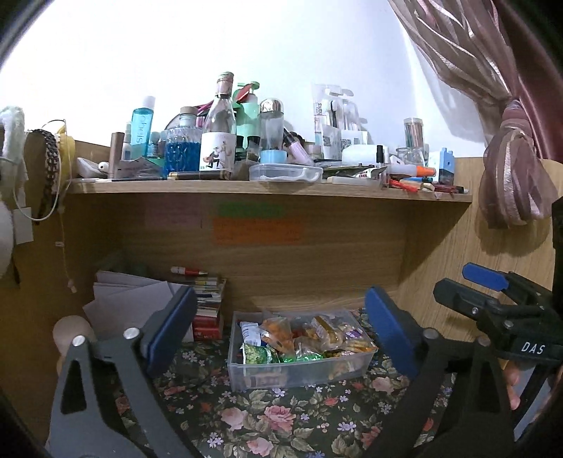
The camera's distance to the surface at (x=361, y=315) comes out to 52.5 centimetres.
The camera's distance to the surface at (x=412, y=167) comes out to 33.3 centimetres.
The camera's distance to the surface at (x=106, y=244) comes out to 36.4 centimetres.
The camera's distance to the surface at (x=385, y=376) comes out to 30.6 centimetres.
